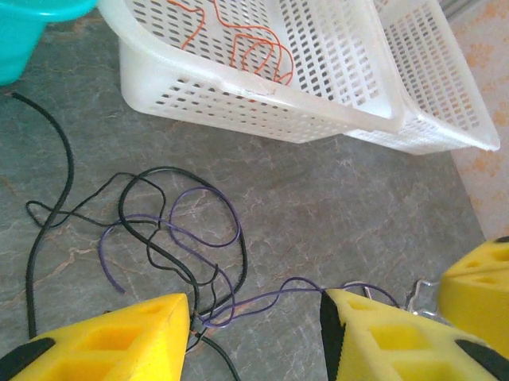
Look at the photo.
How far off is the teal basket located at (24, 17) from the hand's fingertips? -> 5 in.
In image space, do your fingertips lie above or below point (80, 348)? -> Above.
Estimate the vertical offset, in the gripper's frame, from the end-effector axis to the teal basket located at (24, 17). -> Up 3 in.
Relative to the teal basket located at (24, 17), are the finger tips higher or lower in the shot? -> Lower.
